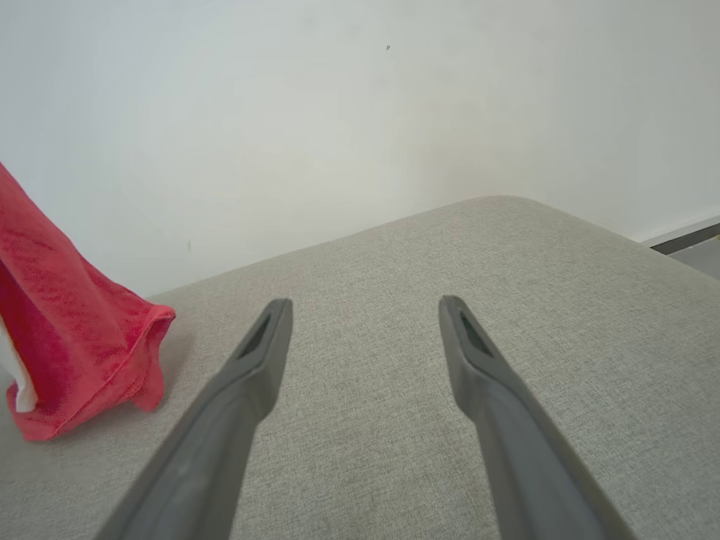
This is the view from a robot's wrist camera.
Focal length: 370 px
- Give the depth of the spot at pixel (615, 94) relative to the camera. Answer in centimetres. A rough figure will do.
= 63
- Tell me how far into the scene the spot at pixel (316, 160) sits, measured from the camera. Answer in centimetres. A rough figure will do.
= 59
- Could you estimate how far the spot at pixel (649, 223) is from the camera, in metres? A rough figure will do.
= 0.74
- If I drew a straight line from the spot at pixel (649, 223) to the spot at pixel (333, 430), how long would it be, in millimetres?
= 837
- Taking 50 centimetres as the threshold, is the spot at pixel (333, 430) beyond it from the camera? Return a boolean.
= False
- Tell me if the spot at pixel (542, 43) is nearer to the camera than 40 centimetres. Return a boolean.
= False
